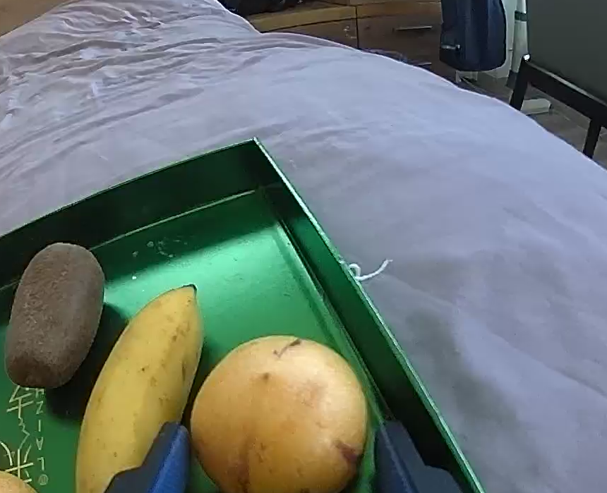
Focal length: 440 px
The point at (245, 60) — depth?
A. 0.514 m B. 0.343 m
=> A.
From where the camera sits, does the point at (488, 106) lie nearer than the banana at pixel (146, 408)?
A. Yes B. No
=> B.
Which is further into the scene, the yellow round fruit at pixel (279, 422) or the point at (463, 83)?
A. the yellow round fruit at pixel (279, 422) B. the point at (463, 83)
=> B.
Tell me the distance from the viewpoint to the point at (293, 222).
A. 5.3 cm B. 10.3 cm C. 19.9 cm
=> C.
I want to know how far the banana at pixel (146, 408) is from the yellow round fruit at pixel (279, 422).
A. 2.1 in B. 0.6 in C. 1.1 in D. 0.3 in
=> A.
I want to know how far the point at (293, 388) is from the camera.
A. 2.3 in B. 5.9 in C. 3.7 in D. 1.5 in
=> C.
